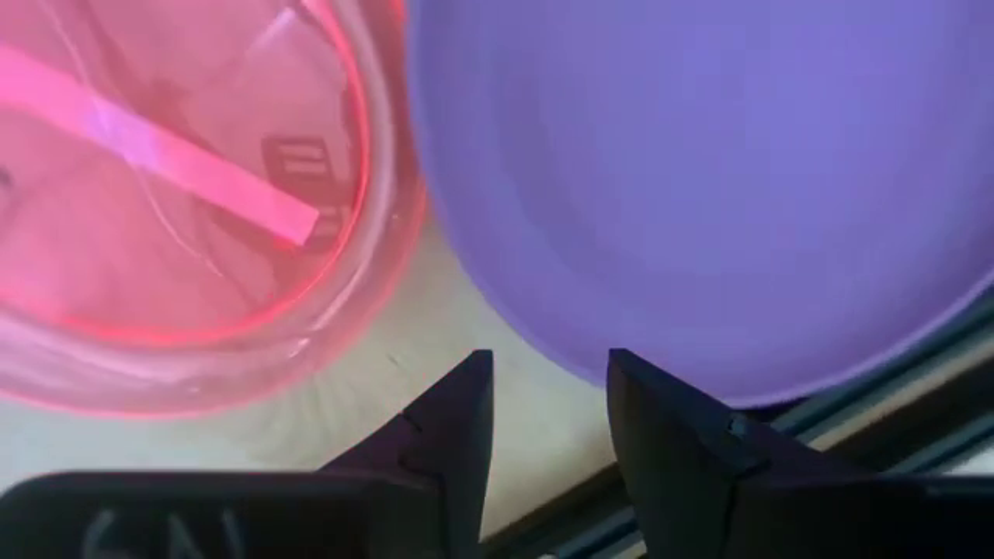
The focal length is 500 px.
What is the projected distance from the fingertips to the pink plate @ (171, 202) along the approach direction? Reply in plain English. For the fingertips to be even with the pink plate @ (171, 202), the arm must advance 1.6 inches.
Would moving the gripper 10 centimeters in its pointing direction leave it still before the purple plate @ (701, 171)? no
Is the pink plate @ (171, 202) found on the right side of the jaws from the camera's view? no
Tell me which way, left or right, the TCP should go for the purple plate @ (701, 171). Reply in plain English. For alignment with the purple plate @ (701, 171), the direction of travel is right.
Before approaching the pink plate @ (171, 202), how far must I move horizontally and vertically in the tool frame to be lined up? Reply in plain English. Aligning the claw with the pink plate @ (171, 202) in the gripper frame takes 4.0 inches left and 1.1 inches up.
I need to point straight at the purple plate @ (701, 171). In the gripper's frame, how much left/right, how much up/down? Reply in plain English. To line the gripper up with the purple plate @ (701, 171) in its own frame, it should move 2.0 inches right and 1.3 inches up.
